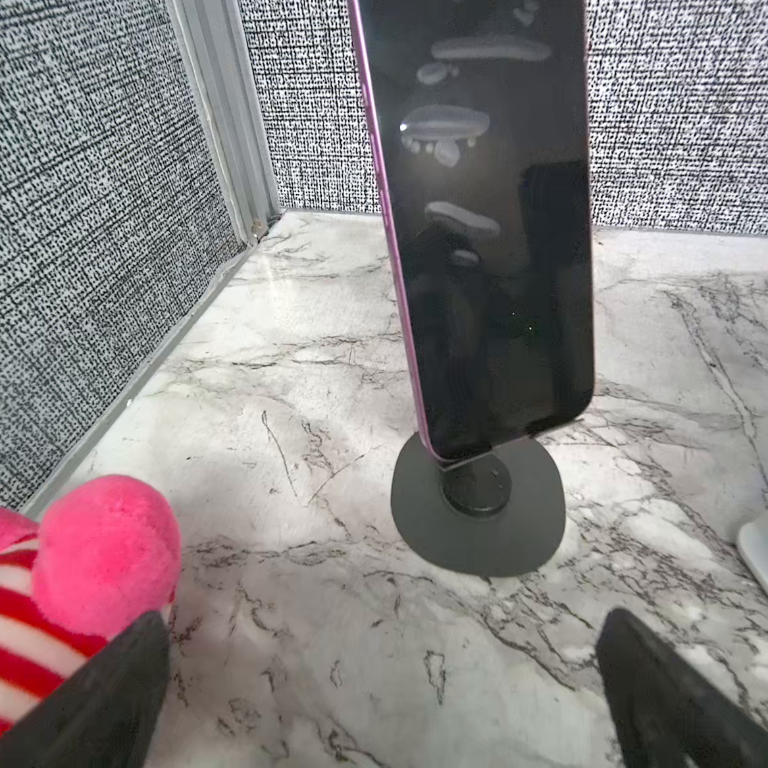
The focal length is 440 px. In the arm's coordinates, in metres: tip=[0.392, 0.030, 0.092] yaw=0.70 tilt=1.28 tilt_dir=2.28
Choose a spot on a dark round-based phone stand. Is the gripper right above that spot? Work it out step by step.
Dark round-based phone stand: pixel (477, 516)
Where the gripper would land: (392, 734)
Error right in the picture ≈ 0.043 m
Error up in the picture ≈ 0.075 m
Picture right, in the arm's axes = (cos(yaw), sin(yaw)) = (cos(0.70), sin(0.70)) = (0.765, 0.644)
Picture up, in the arm's axes = (-sin(yaw), cos(yaw)) = (-0.644, 0.765)
Move = error right × picture right + error up × picture up = 0.043 × (0.765, 0.644) + 0.075 × (-0.644, 0.765) = (-0.015, 0.085) m
New position = tip + move = (0.392, 0.030) + (-0.015, 0.085) = (0.377, 0.115) m
Length of the move = √((-0.015)² + 0.085²) = 0.086 m
Lined up (within 0.02 m)? 0.086 ≥ 0.02, so no
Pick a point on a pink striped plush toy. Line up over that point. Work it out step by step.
Pink striped plush toy: pixel (16, 593)
Where the gripper would land: (392, 734)
Error right in the picture ≈ -0.107 m
Error up in the picture ≈ 0.022 m
Picture right, in the arm's axes = (cos(yaw), sin(yaw)) = (cos(0.70), sin(0.70)) = (0.765, 0.644)
Picture up, in the arm's axes = (-sin(yaw), cos(yaw)) = (-0.644, 0.765)
Move = error right × picture right + error up × picture up = -0.107 × (0.765, 0.644) + 0.022 × (-0.644, 0.765) = (-0.096, -0.052) m
New position = tip + move = (0.392, 0.030) + (-0.096, -0.052) = (0.296, -0.022) m
Length of the move = √((-0.096)² + (-0.052)²) = 0.109 m
Already lined up (within 0.02 m)? 0.109 ≥ 0.02, so no
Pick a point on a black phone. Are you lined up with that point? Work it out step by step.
Black phone: pixel (468, 48)
Where the gripper would land: (392, 734)
Error right in the picture ≈ 0.032 m
Error up in the picture ≈ 0.118 m
Picture right, in the arm's axes = (cos(yaw), sin(yaw)) = (cos(0.70), sin(0.70)) = (0.765, 0.644)
Picture up, in the arm's axes = (-sin(yaw), cos(yaw)) = (-0.644, 0.765)
Move = error right × picture right + error up × picture up = 0.032 × (0.765, 0.644) + 0.118 × (-0.644, 0.765) = (-0.052, 0.111) m
New position = tip + move = (0.392, 0.030) + (-0.052, 0.111) = (0.340, 0.141) m
Length of the move = √((-0.052)² + 0.111²) = 0.123 m
Lined up (within 0.02 m)? 0.123 ≥ 0.02, so no
